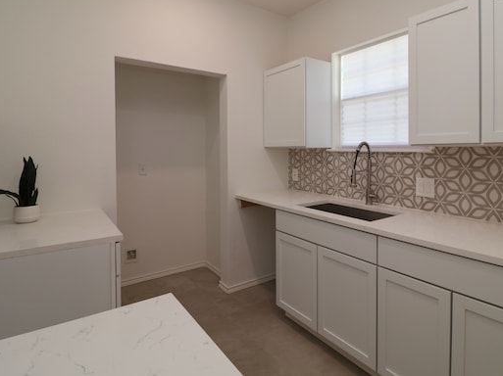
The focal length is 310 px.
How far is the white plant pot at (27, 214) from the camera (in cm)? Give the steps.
Endpoints: (13, 215), (40, 213)
Real span: about 16.0 cm
Span in pixels = sqrt((40 - 13)^2 + (215 - 213)^2) = 27 px
Distance from the camera = focal length * real span / span in pixels = 310 * 16.0 / 27 = 183.7 cm
